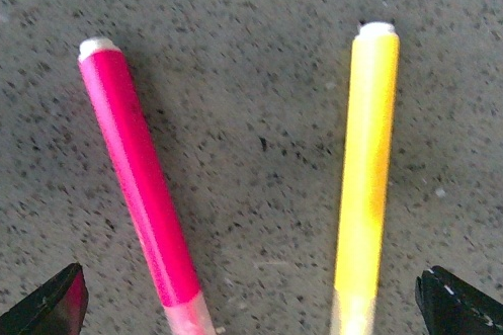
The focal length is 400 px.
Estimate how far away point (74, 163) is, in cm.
15.0
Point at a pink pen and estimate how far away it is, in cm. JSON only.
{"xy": [147, 233], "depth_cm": 14.1}
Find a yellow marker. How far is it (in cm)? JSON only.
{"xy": [364, 193], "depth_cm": 13.5}
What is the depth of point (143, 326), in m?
0.155
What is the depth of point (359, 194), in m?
0.136
